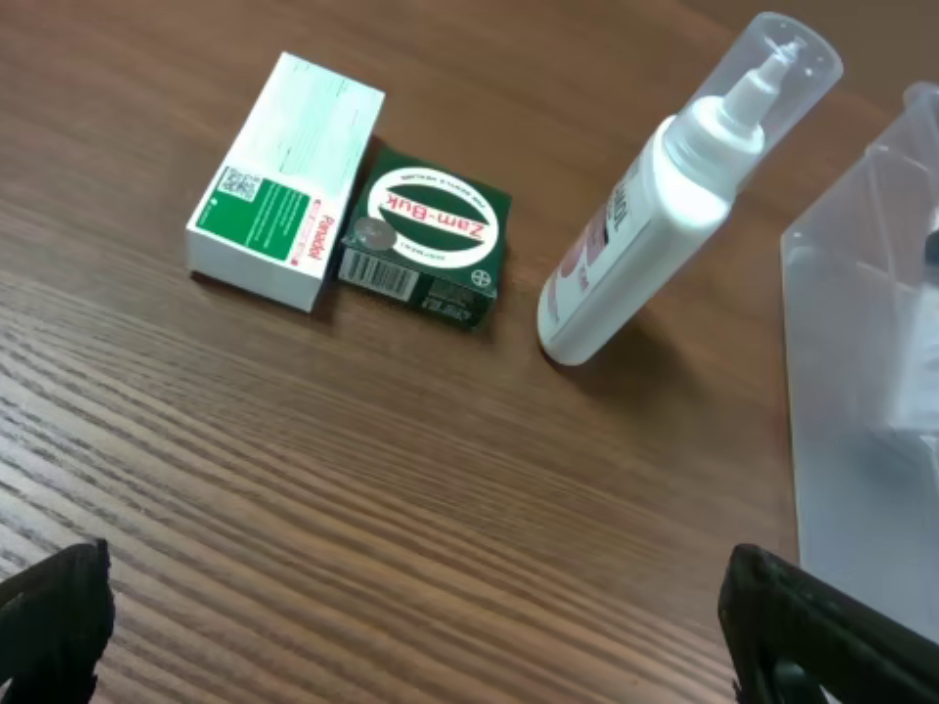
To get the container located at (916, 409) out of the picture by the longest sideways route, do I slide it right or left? Left
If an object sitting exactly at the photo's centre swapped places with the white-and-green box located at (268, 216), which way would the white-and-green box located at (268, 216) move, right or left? Right
